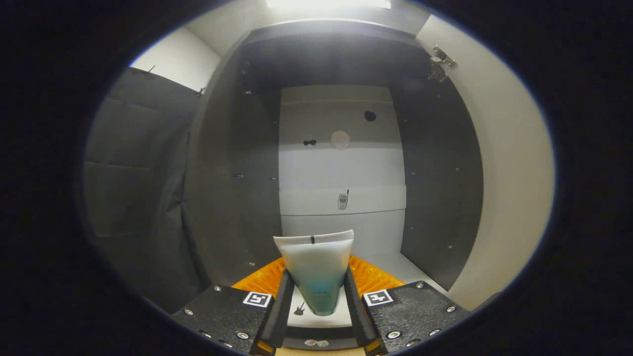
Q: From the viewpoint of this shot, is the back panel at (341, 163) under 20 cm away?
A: No
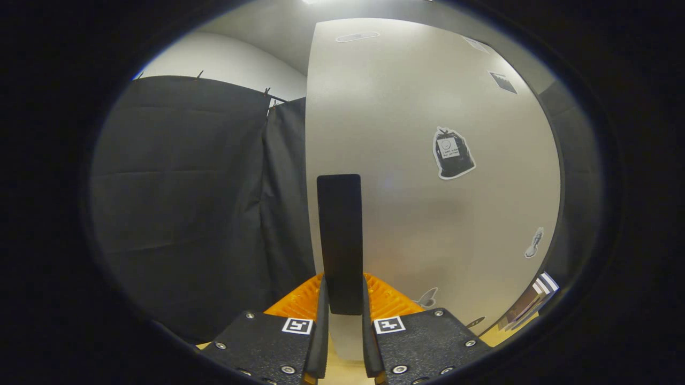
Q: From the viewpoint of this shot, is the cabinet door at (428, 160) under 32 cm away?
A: Yes
